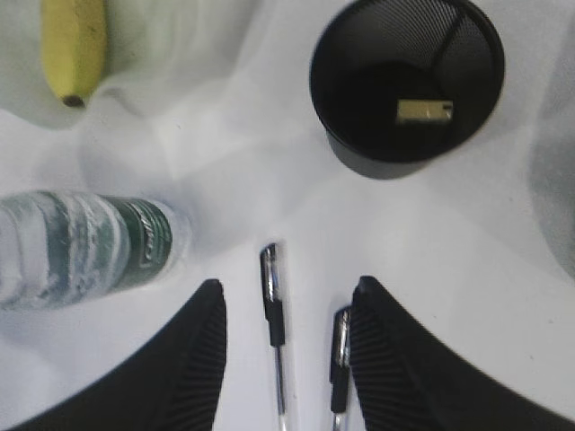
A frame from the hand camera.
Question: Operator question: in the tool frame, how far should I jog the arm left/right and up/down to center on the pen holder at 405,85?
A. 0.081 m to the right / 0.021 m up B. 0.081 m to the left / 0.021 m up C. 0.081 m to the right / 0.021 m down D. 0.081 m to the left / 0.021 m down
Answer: A

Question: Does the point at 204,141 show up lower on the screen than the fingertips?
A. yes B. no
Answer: B

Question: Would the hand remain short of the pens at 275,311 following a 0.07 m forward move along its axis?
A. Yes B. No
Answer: A

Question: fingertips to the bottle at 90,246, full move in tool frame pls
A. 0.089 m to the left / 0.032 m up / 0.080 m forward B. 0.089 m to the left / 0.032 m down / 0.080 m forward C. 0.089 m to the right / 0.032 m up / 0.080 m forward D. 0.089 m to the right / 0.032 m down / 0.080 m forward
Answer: B

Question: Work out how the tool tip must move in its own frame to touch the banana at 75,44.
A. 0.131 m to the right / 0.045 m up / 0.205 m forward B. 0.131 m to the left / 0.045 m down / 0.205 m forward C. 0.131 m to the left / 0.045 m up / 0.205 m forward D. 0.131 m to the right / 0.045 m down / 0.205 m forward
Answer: C

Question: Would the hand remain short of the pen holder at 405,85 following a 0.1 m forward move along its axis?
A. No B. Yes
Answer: B

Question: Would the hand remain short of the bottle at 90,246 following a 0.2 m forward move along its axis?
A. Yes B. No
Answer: B

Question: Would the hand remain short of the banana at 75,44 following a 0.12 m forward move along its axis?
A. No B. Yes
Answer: B

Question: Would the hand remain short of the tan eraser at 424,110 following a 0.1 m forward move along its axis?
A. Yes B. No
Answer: A

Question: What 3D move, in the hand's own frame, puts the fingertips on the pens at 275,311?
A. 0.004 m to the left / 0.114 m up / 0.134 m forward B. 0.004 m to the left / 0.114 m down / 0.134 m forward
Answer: B

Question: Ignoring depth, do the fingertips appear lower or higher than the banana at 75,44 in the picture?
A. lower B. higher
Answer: A

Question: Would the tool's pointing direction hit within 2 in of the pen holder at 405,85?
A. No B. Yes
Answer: A

